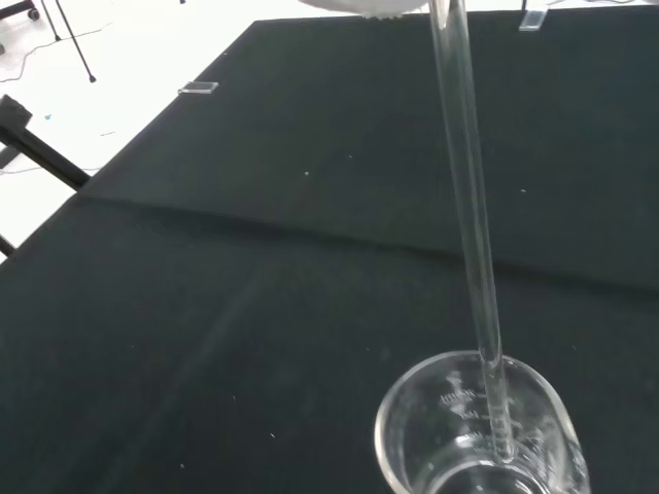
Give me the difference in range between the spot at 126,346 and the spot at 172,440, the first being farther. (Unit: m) 0.06
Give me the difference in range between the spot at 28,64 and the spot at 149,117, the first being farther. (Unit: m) 0.67
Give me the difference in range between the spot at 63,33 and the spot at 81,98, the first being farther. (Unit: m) 0.58
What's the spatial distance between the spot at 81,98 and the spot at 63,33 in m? 0.81
